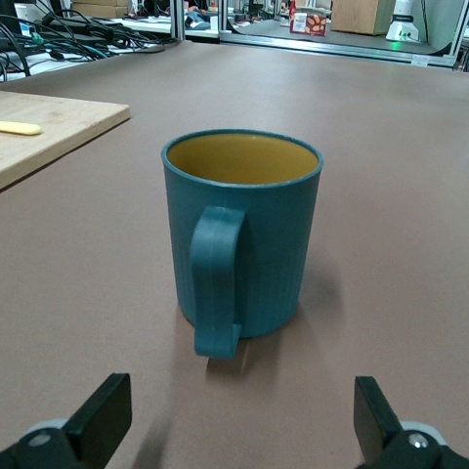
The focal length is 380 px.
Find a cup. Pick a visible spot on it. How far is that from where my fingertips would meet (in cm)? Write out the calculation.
Where the fingertips would meet: at (244, 381), depth ≈ 16.4 cm
Cup: at (243, 214), depth ≈ 16.0 cm
Ahead = object depth - fingertip depth = 16.0 - 16.4 = -0.4 cm
Right of the fingertips ≈ 0.0 cm
Down from the fingertips ≈ -7.2 cm
Straight-line distance = √(ahead² + right² + down²) = √((-0.4)² + 0.0² + (-7.2)²) = 7.2 cm
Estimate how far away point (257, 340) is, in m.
0.21
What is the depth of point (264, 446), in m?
0.16
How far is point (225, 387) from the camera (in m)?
0.18
